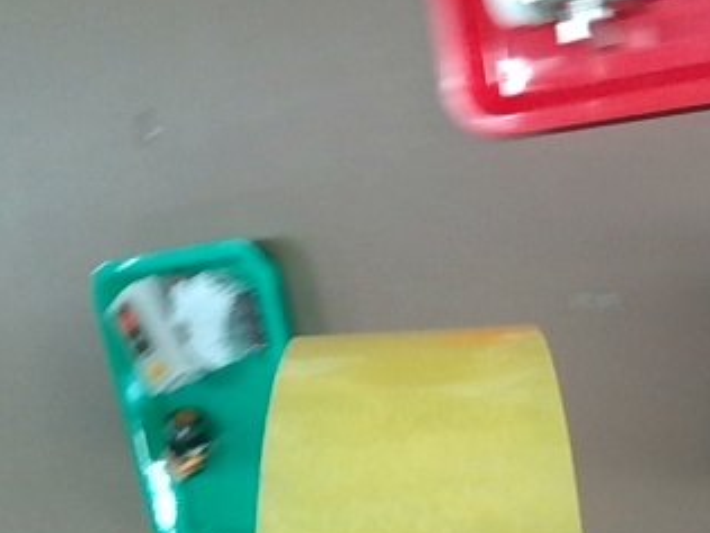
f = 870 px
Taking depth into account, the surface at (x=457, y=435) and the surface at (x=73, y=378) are 975mm apart.
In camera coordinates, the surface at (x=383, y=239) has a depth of 692mm.
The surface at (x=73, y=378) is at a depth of 1051mm.
